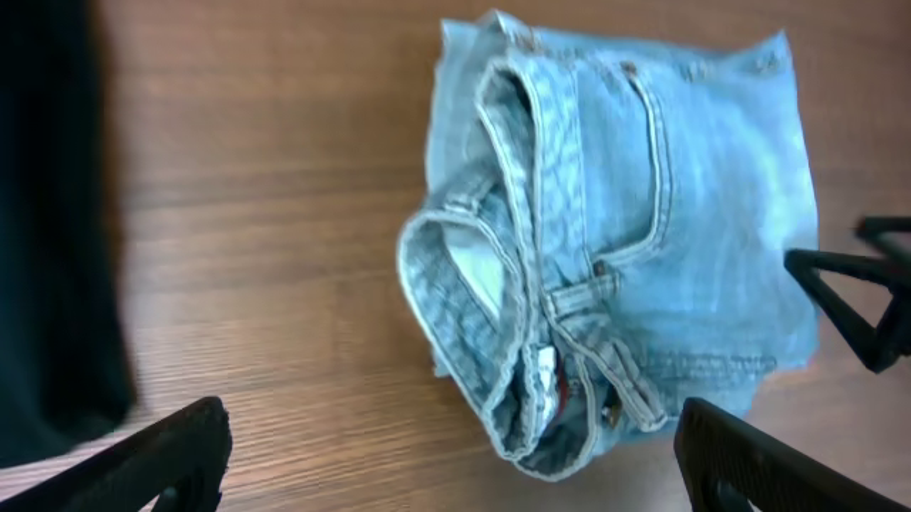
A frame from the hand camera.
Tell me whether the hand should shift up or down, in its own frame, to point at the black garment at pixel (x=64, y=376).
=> down
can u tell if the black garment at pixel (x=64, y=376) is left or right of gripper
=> left
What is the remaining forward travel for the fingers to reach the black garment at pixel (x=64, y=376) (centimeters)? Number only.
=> 7.6
